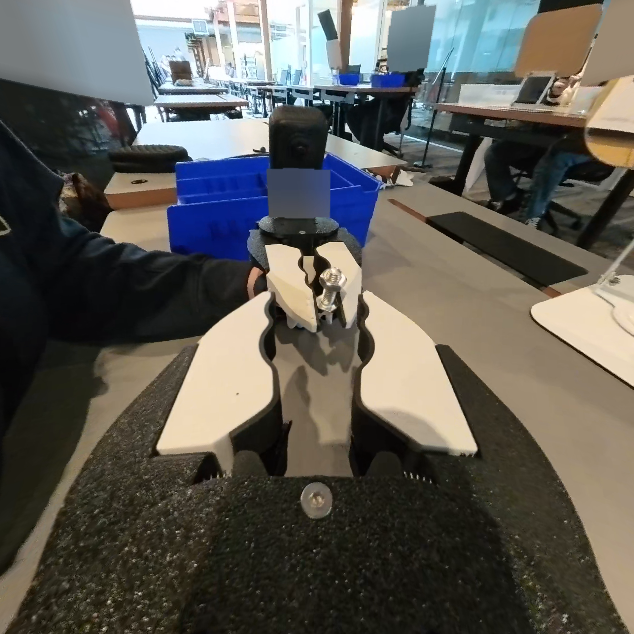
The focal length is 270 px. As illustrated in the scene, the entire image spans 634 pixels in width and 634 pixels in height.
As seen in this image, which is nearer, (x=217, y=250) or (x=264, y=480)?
(x=264, y=480)

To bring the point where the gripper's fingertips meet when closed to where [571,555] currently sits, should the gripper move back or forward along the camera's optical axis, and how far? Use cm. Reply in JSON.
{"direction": "back", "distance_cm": 9.8}

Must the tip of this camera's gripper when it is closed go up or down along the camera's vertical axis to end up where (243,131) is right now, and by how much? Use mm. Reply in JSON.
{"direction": "up", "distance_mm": 829}

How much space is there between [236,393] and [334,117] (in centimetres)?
448.4

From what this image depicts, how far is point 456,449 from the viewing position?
0.198 feet

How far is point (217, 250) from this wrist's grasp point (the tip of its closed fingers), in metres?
0.268

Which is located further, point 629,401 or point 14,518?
point 629,401

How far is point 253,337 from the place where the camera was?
9.4 cm

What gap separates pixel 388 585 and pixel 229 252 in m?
0.377

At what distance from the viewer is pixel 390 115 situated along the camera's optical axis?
3046 mm

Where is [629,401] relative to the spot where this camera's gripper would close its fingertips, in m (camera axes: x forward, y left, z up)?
(0.094, -0.278, -0.085)

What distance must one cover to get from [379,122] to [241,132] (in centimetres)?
241.8

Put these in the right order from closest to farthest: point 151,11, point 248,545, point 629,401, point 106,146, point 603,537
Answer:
point 248,545 → point 603,537 → point 629,401 → point 106,146 → point 151,11

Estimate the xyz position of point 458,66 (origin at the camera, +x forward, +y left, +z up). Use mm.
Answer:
(3956, -2109, 3720)

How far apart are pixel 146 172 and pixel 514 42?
5.002 m

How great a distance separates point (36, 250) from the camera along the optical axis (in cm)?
24.7

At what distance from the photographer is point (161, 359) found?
26.9cm

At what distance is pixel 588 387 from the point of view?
0.811 feet

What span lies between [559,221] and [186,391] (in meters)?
3.023

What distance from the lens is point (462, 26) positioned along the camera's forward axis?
12.359ft

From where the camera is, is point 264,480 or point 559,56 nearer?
point 264,480

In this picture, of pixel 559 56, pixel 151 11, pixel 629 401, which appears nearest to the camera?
pixel 629 401

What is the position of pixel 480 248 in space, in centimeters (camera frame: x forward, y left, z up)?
(44.4, -27.3, 11.4)

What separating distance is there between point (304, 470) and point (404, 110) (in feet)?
12.621

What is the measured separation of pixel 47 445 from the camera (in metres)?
0.206

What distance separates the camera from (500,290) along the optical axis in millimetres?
358

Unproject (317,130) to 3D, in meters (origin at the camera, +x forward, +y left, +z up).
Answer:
(0.201, -0.001, 0.141)
